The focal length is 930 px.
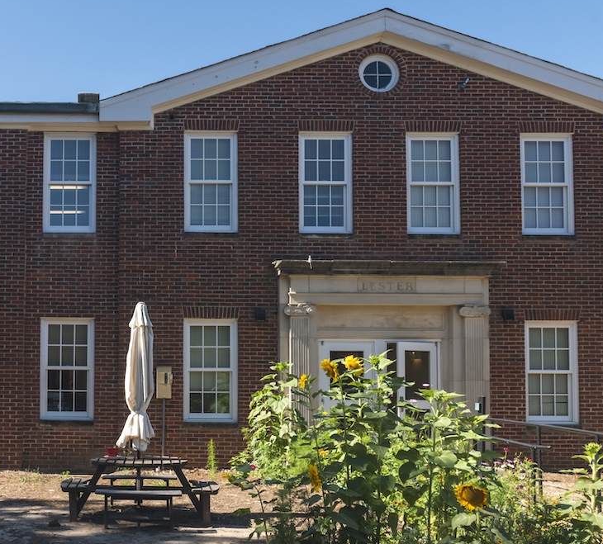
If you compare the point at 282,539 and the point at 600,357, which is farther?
the point at 600,357

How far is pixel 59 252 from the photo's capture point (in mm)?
16705

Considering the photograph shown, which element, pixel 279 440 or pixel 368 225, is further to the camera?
pixel 368 225

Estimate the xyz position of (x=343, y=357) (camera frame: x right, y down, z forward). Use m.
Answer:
(0.75, 1.54, 16.71)

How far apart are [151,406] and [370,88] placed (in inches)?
275

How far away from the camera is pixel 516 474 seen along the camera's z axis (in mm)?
10956

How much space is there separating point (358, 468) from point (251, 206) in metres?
10.0

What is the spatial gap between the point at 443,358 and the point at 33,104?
8.65 metres

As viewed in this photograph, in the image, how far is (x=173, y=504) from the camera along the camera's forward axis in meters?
12.5

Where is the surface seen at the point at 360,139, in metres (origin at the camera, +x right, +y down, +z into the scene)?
(1.08, -2.41, 16.96)

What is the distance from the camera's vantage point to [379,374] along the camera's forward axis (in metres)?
7.85

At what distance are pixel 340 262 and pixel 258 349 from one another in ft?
7.02

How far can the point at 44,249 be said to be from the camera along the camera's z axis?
54.9ft

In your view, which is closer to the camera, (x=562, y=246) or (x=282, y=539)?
(x=282, y=539)

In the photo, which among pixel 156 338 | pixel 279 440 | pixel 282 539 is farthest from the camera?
pixel 156 338

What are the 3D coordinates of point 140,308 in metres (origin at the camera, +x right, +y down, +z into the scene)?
(-2.35, 0.53, 13.52)

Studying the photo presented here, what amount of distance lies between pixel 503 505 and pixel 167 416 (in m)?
8.66

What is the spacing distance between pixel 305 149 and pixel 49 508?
7.98 meters

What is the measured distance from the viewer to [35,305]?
16601 mm

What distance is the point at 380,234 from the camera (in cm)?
1684

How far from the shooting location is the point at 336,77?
17027 millimetres

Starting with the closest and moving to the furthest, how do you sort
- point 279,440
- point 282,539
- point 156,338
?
point 282,539 → point 279,440 → point 156,338

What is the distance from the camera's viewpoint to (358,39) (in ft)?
55.3
